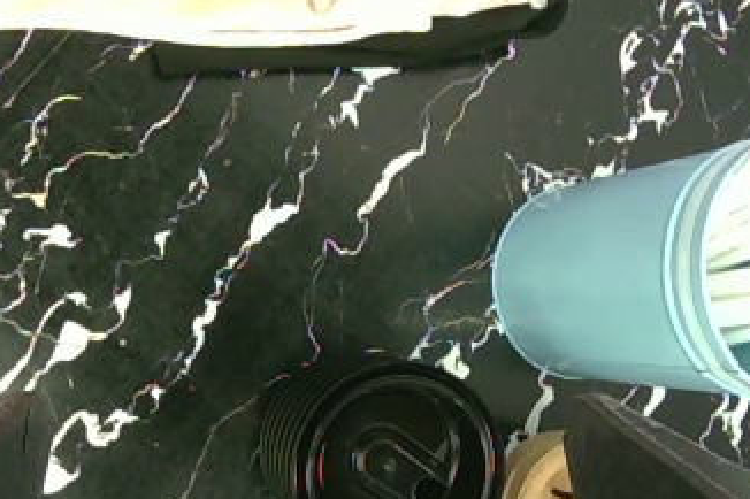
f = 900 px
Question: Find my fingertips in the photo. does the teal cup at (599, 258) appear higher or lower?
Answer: higher

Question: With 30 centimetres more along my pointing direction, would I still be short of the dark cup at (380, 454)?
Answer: no

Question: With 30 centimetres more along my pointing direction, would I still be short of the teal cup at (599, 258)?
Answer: no

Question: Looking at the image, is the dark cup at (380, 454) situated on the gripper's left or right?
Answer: right

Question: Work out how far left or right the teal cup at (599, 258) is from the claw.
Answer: 12.7 centimetres right

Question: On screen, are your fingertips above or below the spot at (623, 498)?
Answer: above

